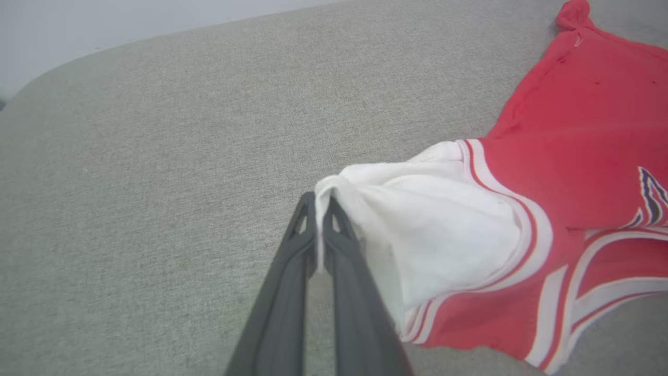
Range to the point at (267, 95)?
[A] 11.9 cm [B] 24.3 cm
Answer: [B]
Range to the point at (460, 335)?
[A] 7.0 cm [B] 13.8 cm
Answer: [B]
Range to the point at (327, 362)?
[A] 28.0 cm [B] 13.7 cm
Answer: [B]
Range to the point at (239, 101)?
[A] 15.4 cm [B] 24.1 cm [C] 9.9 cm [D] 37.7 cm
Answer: [B]
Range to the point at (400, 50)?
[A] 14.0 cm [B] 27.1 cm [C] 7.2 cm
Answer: [B]
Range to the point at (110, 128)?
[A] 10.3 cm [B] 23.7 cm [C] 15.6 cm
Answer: [B]
